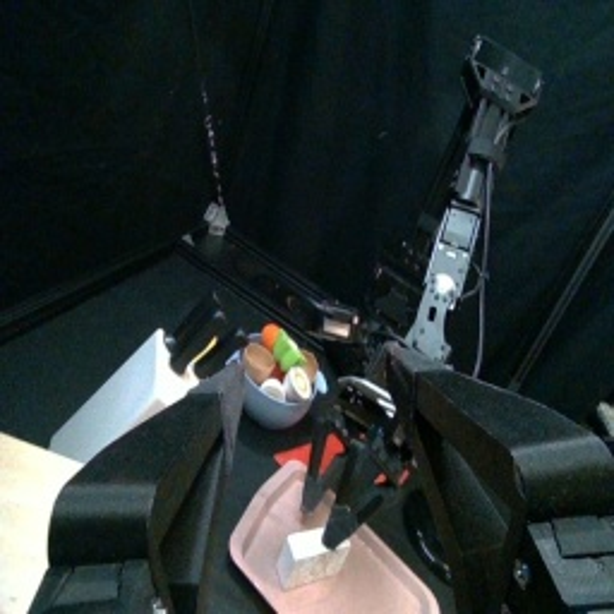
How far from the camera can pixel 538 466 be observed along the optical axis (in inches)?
2.82

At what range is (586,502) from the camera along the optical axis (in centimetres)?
7.1

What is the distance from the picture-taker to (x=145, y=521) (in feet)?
0.225

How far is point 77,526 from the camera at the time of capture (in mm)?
69

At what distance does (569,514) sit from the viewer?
71 mm

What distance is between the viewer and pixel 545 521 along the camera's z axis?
0.232ft

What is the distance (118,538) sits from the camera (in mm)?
69

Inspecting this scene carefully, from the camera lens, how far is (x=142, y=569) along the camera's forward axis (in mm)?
68

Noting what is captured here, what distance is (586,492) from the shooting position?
7.1 centimetres
